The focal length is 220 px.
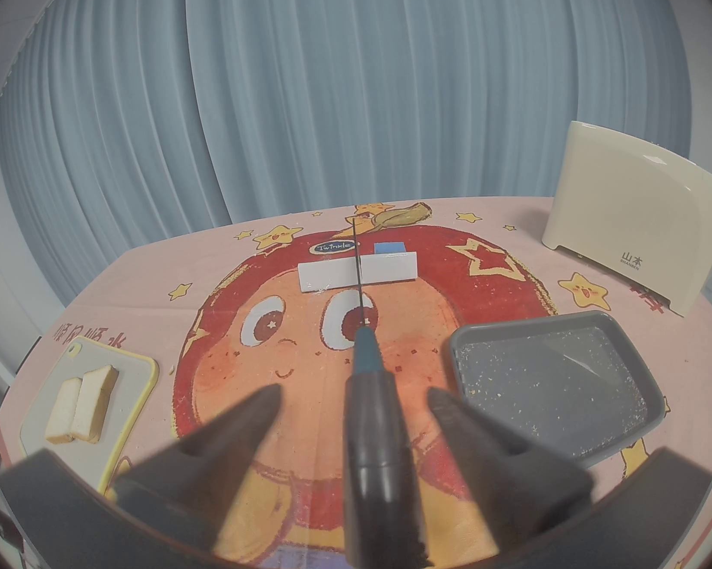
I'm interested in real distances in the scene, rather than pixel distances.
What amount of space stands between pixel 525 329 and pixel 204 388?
0.801 ft

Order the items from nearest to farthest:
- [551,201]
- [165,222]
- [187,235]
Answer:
[551,201] < [187,235] < [165,222]

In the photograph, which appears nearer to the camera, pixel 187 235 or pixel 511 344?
pixel 511 344

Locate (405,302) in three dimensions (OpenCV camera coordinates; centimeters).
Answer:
(4.3, 1.6, 19.4)

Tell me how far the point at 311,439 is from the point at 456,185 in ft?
3.257

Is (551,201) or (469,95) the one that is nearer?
(551,201)

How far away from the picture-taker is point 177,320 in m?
0.207

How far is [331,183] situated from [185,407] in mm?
877

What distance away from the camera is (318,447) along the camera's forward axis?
110 millimetres

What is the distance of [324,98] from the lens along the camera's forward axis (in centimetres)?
65.0

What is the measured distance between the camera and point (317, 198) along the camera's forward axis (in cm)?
89.3

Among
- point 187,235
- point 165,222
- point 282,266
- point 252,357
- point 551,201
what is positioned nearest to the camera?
point 252,357

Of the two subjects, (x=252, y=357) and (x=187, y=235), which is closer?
(x=252, y=357)

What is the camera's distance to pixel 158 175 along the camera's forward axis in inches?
30.74

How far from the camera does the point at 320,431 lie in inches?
4.64

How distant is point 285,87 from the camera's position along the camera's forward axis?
640 mm

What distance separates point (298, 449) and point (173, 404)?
0.359 ft

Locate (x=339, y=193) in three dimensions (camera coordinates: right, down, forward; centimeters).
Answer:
(-6.9, -37.4, 87.6)

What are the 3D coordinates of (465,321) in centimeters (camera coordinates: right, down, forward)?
(8.7, 3.0, 16.8)

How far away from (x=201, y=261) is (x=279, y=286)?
0.187 m

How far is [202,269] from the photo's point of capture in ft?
0.957

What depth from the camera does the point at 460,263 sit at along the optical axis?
0.230m

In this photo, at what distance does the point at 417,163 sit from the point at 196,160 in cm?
90.5
